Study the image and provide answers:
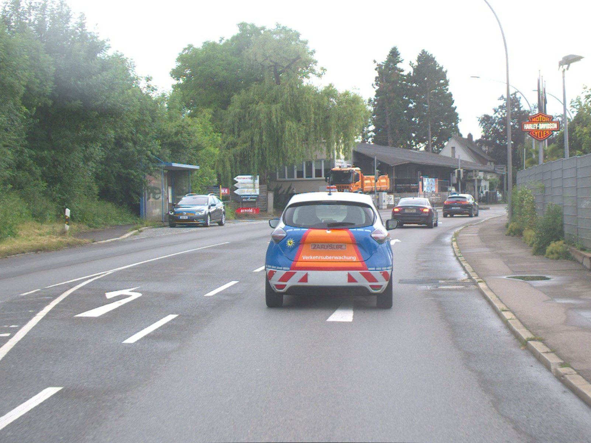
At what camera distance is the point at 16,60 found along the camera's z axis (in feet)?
145

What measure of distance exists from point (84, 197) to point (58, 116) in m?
3.35

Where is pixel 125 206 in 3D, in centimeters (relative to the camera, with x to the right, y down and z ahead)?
(-765, -69, 5708)

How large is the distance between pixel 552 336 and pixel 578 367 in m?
2.45

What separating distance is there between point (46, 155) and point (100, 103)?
300cm

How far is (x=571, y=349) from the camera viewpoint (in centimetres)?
1195

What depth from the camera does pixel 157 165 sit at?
195ft

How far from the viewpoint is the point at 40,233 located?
3919cm

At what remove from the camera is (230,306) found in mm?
17028

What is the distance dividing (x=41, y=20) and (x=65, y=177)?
646 cm

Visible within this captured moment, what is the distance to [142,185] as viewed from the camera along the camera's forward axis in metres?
60.0

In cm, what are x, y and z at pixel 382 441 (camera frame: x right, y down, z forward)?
(54, 136, 787)

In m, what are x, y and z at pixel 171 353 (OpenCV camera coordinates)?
(-1.18, 1.25, 12.04)

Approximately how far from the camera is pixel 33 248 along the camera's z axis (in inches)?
1235

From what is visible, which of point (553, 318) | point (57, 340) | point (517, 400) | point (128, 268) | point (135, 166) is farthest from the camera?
point (135, 166)

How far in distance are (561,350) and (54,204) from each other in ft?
114

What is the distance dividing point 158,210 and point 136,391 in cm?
5120

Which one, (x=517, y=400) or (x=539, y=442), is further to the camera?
(x=517, y=400)

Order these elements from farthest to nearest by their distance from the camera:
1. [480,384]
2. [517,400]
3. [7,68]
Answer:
1. [7,68]
2. [480,384]
3. [517,400]

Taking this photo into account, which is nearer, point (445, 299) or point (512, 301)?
point (512, 301)

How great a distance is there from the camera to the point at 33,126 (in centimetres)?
4347

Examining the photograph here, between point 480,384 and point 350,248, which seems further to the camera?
point 350,248

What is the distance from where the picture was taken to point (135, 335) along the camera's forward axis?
13.5m
